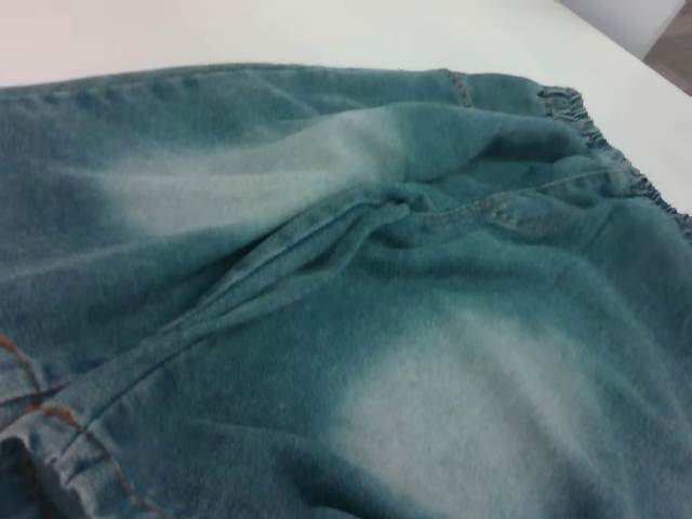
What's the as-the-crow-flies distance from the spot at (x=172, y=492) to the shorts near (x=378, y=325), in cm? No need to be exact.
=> 13 centimetres
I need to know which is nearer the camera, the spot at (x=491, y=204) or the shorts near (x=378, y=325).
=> the shorts near (x=378, y=325)
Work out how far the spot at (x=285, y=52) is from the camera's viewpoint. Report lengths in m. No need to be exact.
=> 0.47 metres
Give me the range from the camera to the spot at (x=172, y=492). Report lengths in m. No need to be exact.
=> 0.21 metres
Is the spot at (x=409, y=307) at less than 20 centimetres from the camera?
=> no
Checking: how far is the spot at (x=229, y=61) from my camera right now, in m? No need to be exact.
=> 0.43 metres
